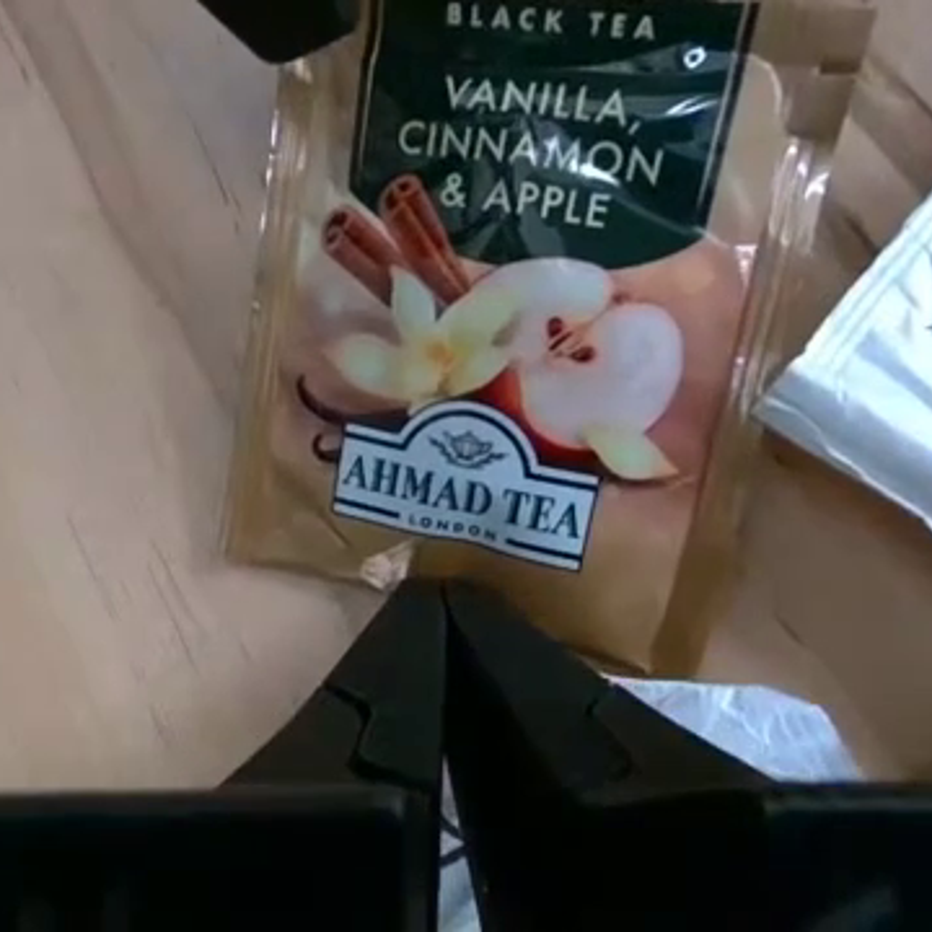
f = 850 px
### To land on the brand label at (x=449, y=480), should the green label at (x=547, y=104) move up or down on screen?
down

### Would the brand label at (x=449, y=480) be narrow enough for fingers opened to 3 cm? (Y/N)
Y

